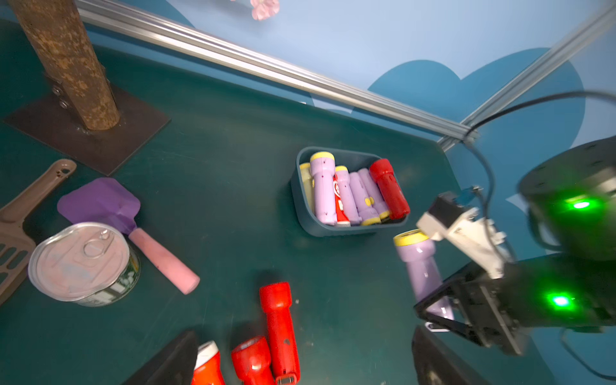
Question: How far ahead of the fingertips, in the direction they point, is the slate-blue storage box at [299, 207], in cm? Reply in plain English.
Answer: Along the tool axis, the slate-blue storage box at [299, 207] sits beyond the tool tip by 28.1 cm.

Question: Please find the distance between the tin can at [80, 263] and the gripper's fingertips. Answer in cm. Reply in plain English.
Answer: Right now, the tin can at [80, 263] is 26.0 cm from the gripper tips.

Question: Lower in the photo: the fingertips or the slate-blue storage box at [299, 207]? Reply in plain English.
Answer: The fingertips are lower in the photo.

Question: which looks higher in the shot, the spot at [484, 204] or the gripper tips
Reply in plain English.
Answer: The spot at [484, 204] is higher in the shot.

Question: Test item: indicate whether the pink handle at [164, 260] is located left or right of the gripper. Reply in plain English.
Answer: To grasp the pink handle at [164, 260], the jaws have to slide left.

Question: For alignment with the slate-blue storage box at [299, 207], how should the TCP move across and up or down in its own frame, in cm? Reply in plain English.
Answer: In the gripper's own frame, pointing the fingers straight at the slate-blue storage box at [299, 207] calls for a shift of 0.8 cm to the left and 9.1 cm down.

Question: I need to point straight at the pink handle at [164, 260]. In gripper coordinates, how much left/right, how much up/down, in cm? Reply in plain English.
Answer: In the gripper frame, pointing the fingers straight at the pink handle at [164, 260] calls for a shift of 17.9 cm to the left and 9.7 cm down.

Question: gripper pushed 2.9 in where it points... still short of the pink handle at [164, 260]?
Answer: yep

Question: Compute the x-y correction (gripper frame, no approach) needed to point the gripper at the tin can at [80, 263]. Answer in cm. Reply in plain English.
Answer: The in-plane displacement from the gripper axis to the tin can at [80, 263] amounts to 22.9 cm to the left and 6.1 cm down.

